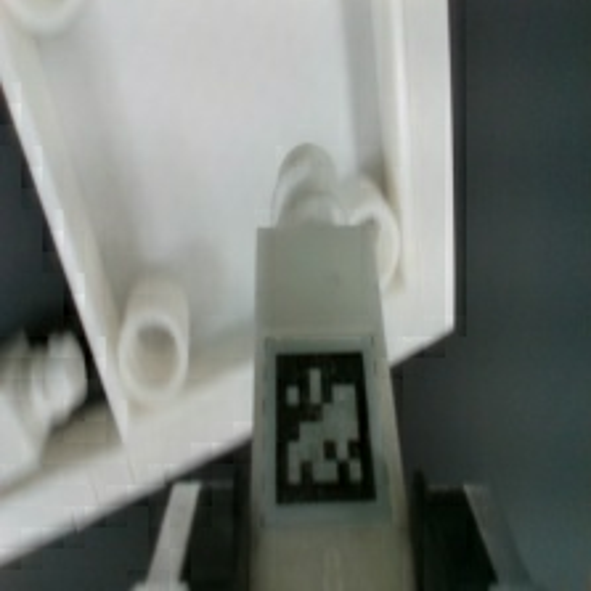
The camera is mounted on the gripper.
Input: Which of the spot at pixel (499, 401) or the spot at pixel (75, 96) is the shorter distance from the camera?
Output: The spot at pixel (75, 96).
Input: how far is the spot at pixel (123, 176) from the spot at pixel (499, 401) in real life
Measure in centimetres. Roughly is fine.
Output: Roughly 27 cm.
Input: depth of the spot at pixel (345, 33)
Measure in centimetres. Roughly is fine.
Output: Roughly 21 cm.
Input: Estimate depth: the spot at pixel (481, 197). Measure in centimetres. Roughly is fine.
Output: Roughly 25 cm.
